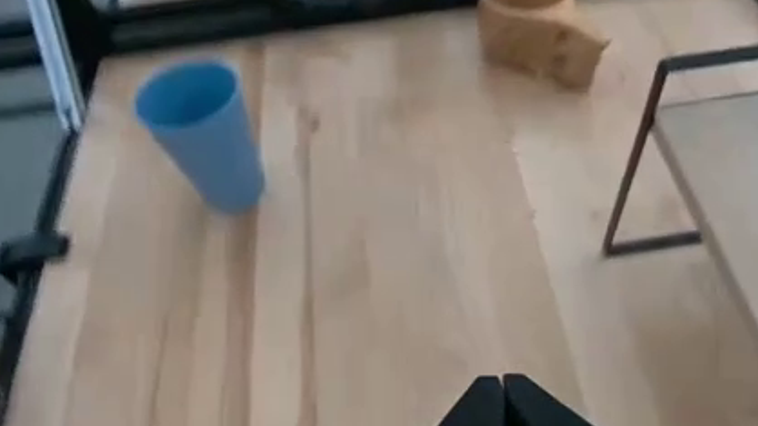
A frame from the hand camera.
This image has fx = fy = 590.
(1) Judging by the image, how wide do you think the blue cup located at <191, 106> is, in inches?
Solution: 2.7
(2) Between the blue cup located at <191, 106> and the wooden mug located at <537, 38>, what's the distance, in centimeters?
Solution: 31.7
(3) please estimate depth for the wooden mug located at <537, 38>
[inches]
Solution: 21.7
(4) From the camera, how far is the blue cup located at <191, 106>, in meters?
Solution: 0.478
